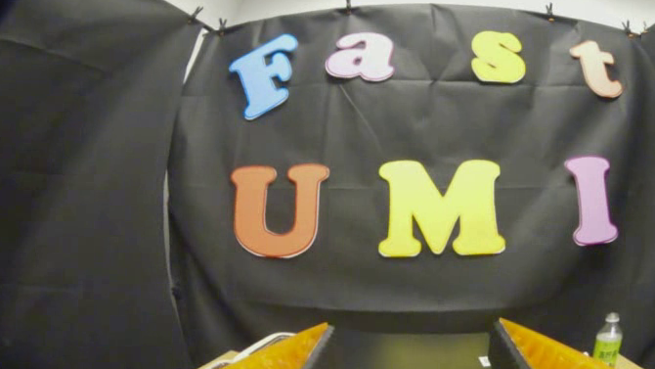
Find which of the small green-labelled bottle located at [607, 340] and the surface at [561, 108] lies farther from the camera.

The farther one is the surface at [561, 108].

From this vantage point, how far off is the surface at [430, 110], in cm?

The depth is 88.0 centimetres.

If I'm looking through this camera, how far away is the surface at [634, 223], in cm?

I'd estimate 59.3 centimetres.

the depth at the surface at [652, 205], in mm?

It's 579 millimetres away.

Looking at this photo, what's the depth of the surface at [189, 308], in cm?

It's roughly 91.0 centimetres from the lens.

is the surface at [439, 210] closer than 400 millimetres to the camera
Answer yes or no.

no

